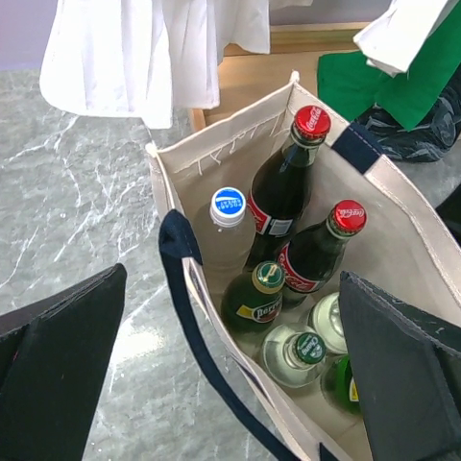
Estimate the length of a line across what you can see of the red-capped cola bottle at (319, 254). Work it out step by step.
Physical size ~ 5.2 cm
Edges: (297, 232), (335, 270)
Size in the image = sqrt((335 - 297)**2 + (270 - 232)**2) = 54 px
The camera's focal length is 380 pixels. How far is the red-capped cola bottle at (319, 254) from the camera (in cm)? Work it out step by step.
Depth = focal length * physical size / size in the image = 380 * 5.2 / 54 = 36.6 cm
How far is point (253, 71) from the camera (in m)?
0.657
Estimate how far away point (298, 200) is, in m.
0.353
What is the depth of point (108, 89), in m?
0.264
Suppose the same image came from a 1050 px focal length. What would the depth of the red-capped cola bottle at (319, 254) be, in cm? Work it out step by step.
Depth = focal length * physical size / size in the image = 1050 * 5.2 / 54 = 101.1 cm
